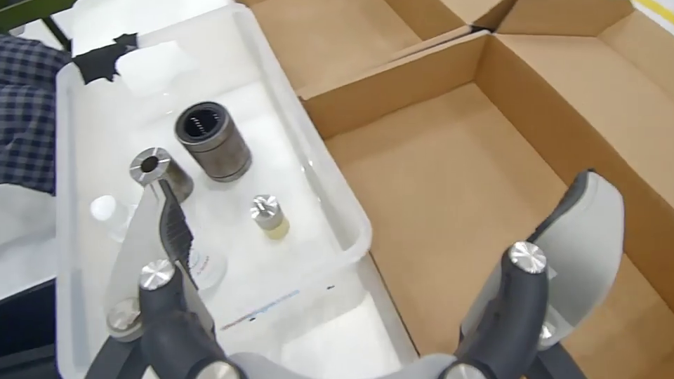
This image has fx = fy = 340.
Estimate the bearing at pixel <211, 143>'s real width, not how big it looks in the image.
That'd be about 49mm.

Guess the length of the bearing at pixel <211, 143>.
84mm, roughly.

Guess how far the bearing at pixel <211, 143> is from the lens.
Its depth is about 300mm.

